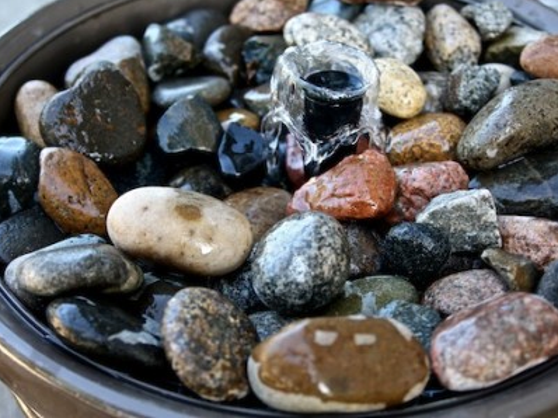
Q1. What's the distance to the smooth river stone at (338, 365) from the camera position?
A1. 57.1cm.

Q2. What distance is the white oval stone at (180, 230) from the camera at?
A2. 65.0cm.

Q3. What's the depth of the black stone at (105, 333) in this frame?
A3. 59.7cm.

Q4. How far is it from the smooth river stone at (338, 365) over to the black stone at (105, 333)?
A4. 10.7cm.

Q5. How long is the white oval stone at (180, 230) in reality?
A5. 7.1cm.

